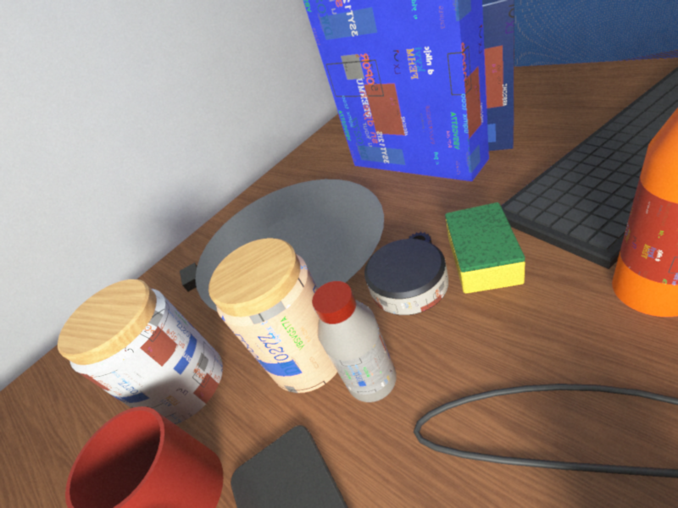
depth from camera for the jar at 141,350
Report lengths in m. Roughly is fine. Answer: 0.31
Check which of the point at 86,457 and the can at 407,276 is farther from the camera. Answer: can at 407,276
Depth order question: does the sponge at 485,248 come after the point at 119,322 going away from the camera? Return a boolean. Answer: true
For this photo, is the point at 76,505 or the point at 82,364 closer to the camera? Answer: point at 76,505
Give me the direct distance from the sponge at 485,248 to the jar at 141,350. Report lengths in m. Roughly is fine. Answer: 0.32
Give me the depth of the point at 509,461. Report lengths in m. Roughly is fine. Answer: 0.26
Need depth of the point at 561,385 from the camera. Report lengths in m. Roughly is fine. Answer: 0.29
